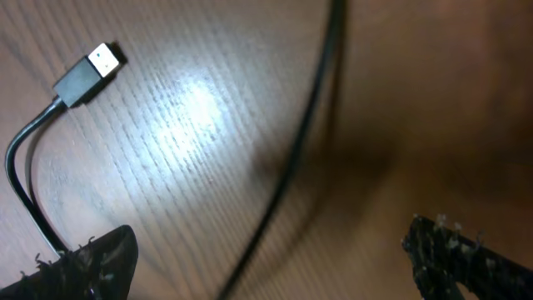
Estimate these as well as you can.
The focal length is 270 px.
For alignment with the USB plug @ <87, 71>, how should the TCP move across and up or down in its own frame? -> left 9.0 centimeters and up 5.1 centimeters
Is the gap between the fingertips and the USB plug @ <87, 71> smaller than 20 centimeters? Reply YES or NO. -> YES
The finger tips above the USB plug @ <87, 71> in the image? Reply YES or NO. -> NO
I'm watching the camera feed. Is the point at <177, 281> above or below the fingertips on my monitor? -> below
